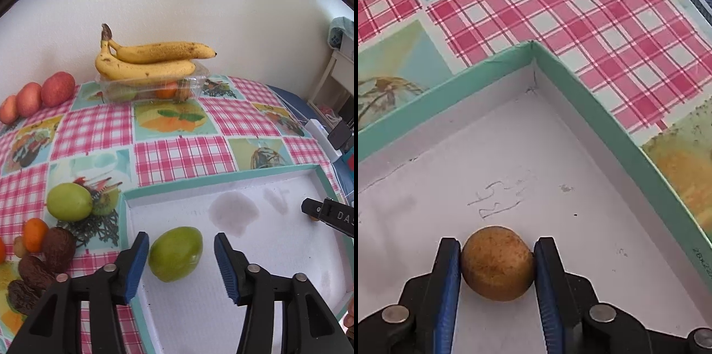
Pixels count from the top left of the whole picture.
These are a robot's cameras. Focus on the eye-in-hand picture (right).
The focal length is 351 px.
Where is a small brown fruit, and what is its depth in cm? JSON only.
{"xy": [497, 270], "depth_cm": 10.7}
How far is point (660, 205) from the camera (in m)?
0.111
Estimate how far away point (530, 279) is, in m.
0.110
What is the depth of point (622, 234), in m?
0.127
